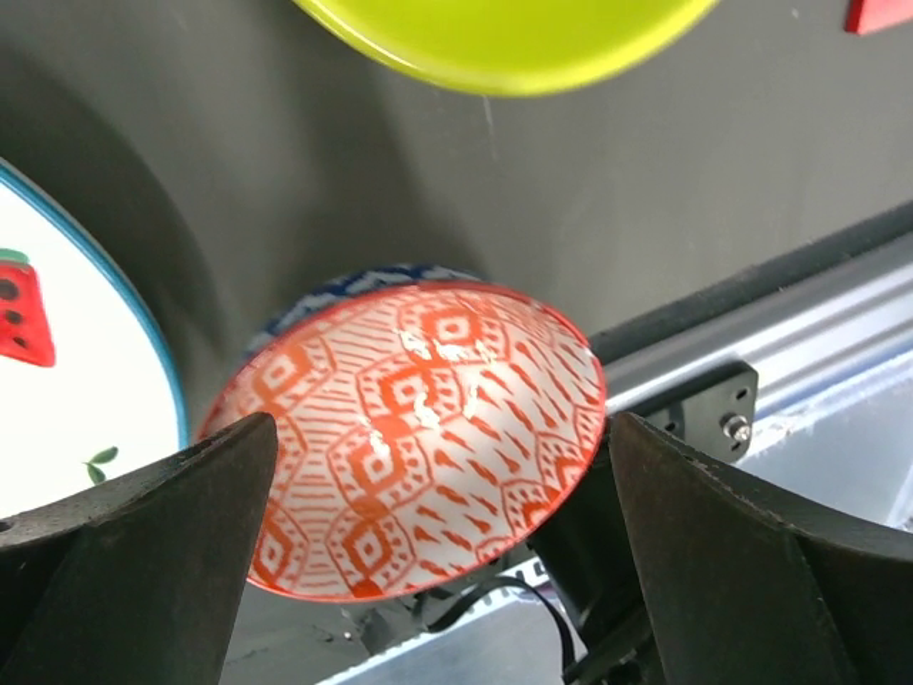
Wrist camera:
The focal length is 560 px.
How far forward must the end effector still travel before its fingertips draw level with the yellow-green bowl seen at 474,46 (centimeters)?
2.4 centimeters.

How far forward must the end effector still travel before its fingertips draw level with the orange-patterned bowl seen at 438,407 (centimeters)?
2.7 centimeters.

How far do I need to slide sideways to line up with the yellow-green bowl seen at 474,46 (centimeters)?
Right 0.7 centimeters.

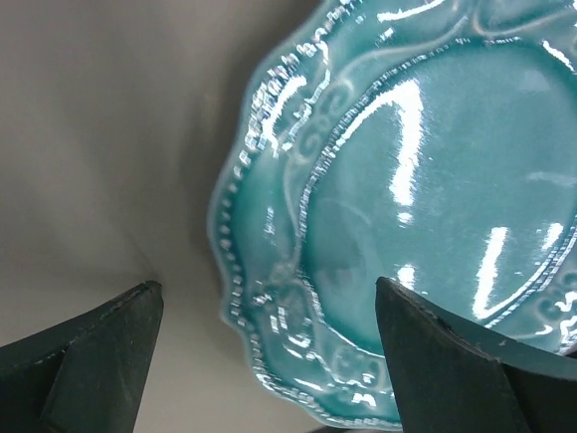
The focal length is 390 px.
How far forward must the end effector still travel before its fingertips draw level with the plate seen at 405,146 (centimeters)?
3.6 centimeters.

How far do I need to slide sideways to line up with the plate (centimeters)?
Right 5.0 centimeters.

